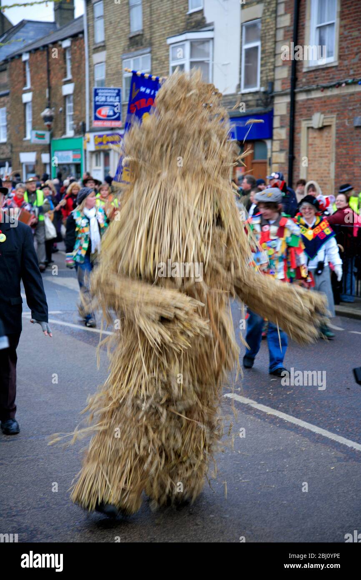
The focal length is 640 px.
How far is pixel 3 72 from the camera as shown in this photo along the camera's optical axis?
38.2 m

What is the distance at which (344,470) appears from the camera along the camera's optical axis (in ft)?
13.9

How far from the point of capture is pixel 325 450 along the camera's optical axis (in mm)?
4594

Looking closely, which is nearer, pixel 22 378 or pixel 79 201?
pixel 22 378

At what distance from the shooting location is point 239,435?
4863 mm

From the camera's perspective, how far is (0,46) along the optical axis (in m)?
5.95

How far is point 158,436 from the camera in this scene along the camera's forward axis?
337cm

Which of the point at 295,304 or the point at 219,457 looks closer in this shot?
the point at 295,304

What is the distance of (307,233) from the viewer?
862 cm

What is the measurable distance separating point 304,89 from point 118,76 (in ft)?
37.1

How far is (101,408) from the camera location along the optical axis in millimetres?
3486

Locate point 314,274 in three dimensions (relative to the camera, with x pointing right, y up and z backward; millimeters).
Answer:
(1826, 214, -8727)

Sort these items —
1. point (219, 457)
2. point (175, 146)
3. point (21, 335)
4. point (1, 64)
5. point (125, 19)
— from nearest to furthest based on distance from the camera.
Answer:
point (175, 146) → point (219, 457) → point (21, 335) → point (125, 19) → point (1, 64)

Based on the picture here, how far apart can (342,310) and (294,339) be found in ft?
23.0

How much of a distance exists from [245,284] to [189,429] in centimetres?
85

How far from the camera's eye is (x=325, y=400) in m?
5.82

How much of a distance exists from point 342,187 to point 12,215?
7571mm

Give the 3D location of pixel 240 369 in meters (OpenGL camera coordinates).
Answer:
(0.34, -0.45, -3.61)

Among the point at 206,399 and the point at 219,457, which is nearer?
the point at 206,399

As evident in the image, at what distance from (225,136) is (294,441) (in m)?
2.41

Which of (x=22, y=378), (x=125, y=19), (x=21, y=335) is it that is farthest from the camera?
(x=125, y=19)

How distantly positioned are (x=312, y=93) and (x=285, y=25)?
2.24 metres

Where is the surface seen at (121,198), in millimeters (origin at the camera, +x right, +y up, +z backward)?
(-334, 518, -3615)
